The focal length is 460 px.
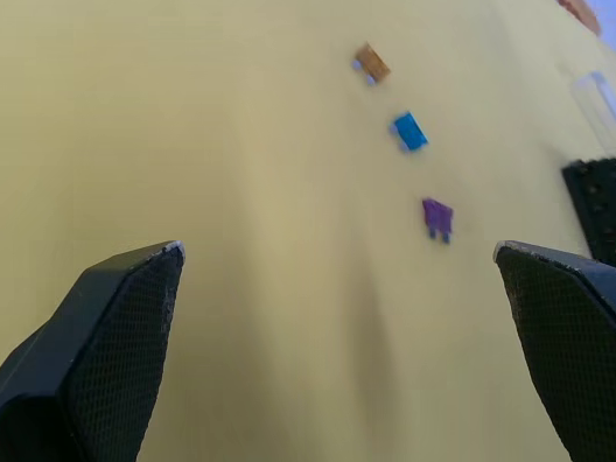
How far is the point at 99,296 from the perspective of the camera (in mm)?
67

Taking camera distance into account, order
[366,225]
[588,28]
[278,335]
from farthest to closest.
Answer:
[588,28] > [366,225] > [278,335]

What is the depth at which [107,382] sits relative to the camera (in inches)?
2.54

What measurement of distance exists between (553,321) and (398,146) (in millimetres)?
144

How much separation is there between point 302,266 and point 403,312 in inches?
1.77

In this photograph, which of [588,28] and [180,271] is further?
[588,28]

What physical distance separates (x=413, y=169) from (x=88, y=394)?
0.18 meters

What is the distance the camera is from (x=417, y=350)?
165mm

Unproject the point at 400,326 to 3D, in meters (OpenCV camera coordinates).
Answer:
(0.033, 0.034, 0.165)

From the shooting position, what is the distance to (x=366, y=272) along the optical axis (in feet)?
0.54

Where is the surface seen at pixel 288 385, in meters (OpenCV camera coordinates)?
(-0.005, 0.043, 0.128)

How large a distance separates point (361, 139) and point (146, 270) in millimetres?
138

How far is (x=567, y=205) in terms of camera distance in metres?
0.32

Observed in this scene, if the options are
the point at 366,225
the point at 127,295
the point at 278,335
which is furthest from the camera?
the point at 366,225

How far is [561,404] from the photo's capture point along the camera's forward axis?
77 mm

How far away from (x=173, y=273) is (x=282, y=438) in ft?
0.19

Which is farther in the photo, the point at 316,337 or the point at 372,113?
the point at 372,113

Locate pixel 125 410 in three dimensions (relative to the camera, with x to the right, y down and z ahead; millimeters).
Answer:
(-28, 27, 70)

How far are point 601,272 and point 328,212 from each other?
0.10 metres

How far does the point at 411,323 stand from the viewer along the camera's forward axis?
0.17 m

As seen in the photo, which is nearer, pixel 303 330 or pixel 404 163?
pixel 303 330

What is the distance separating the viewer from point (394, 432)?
0.477 ft

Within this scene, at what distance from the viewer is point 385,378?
0.15 metres
